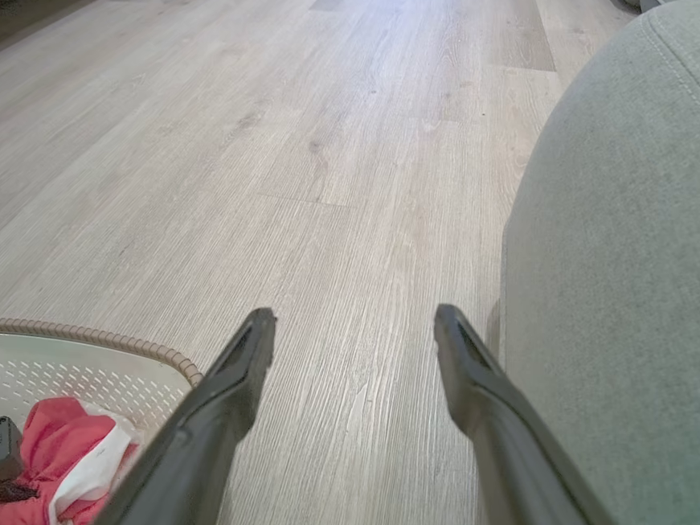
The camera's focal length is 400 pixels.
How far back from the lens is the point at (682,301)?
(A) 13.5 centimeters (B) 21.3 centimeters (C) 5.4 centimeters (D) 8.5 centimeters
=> A
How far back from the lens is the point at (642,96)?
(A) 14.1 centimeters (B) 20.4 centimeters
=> B
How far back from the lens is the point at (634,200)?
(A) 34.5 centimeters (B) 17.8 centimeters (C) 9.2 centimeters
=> B
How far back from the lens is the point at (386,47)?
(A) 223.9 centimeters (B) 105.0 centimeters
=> B
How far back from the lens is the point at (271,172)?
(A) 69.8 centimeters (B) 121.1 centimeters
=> A
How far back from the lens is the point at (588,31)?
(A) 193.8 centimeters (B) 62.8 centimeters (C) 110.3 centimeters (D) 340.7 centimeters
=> C
